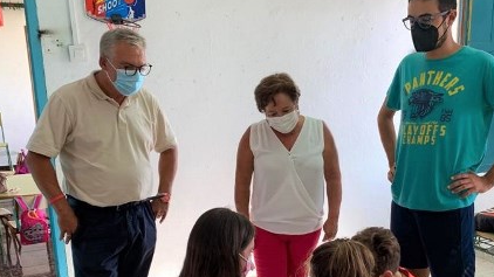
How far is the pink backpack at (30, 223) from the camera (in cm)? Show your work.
Endpoints: (38, 194), (44, 242)
Real size ≈ 36.3 cm
Apparent size = √((44 − 38)² + (242 − 194)²) = 48 px
Focal length ≈ 530 px
Depth = focal length × real size / apparent size = 530 × 36.3 / 48 = 400.8 cm
